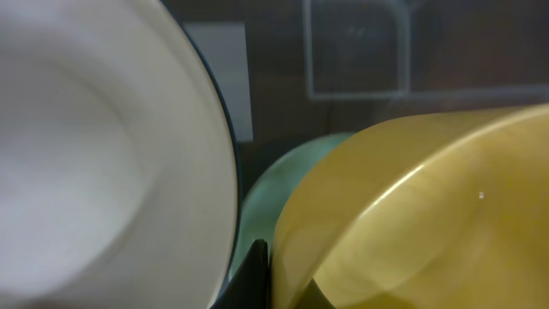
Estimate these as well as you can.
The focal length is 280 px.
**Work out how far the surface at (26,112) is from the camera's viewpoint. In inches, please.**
~5.3 inches

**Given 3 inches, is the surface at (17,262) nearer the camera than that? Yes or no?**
No

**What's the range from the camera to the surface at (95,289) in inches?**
~5.5 inches

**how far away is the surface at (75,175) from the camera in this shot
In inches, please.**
~5.6 inches

